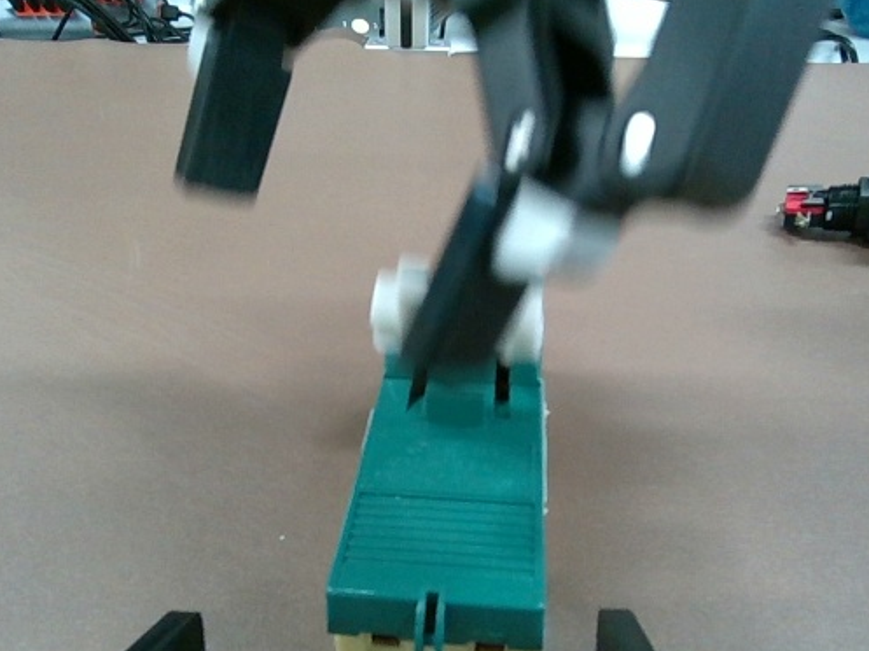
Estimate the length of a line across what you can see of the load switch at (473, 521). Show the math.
Real size ≈ 4.2 cm
Opposite edges: (347, 514), (544, 526)
Apparent size = √((544 − 347)² + (526 − 514)²) = 197 px
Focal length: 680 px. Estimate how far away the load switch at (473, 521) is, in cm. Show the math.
Distance = focal length × real size ÷ apparent size = 680 × 4.2 ÷ 197 = 14.5 cm
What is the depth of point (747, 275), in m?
0.30
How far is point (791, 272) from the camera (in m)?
0.31
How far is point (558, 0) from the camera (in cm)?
12.4
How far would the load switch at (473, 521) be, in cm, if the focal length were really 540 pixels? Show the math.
Distance = focal length × real size ÷ apparent size = 540 × 4.2 ÷ 197 = 11.5 cm
